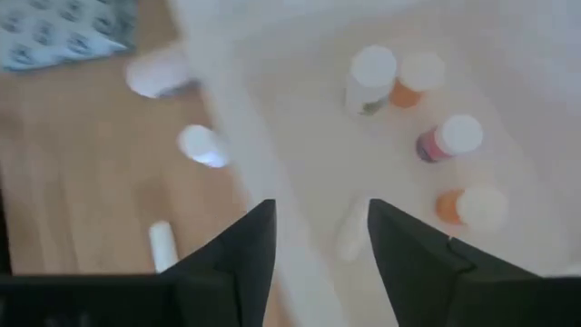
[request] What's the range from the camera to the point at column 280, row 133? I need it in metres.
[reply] 0.382 m
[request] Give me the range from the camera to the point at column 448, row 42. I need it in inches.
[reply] 15.0 in
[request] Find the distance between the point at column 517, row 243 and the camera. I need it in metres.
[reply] 0.328 m
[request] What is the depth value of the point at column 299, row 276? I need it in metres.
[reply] 0.352 m
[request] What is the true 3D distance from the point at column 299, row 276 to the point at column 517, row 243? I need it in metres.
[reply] 0.250 m
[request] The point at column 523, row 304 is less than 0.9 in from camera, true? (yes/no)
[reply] No
